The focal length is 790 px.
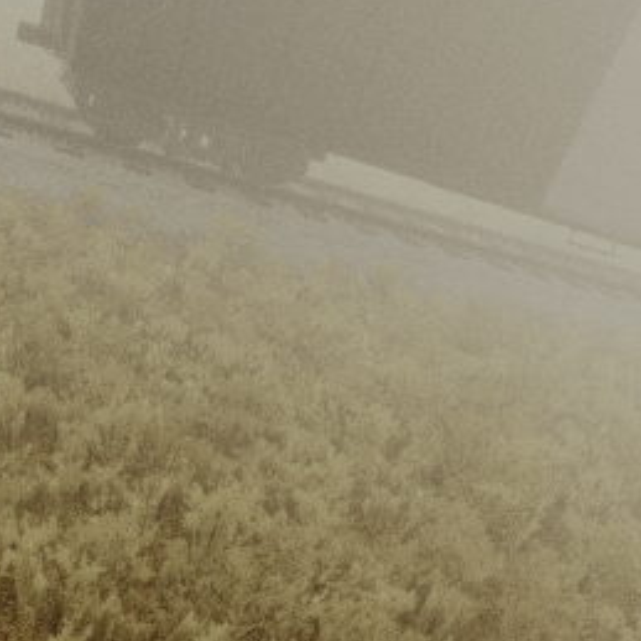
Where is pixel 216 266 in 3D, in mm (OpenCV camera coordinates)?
(-1378, -611, 10638)

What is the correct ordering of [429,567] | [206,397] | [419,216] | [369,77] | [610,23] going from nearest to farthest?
1. [429,567]
2. [206,397]
3. [369,77]
4. [610,23]
5. [419,216]

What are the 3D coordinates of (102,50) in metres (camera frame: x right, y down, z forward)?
(-2.77, -3.24, 10.74)

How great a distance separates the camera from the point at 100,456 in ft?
20.5

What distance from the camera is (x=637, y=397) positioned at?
12774 mm

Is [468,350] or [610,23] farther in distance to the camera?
[610,23]

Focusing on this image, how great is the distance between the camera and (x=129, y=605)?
15.6ft

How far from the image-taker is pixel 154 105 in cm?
1174

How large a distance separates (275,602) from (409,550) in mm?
1302

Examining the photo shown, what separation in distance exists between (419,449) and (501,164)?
7.16m

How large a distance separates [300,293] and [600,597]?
630cm

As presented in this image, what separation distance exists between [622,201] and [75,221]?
45.0 feet

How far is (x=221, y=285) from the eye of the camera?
10523 mm

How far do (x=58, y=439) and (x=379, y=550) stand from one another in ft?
8.68

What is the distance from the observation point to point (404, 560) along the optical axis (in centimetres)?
581

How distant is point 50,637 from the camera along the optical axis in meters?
3.94

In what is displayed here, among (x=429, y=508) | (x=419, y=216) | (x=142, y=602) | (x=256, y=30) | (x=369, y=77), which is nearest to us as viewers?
(x=142, y=602)

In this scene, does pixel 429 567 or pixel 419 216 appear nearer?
pixel 429 567

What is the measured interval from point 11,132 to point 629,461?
924 centimetres

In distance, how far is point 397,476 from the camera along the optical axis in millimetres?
7215

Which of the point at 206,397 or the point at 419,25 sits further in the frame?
the point at 419,25

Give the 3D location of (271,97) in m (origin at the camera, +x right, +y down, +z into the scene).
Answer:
(-0.72, -2.92, 11.79)

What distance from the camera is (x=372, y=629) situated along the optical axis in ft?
15.8
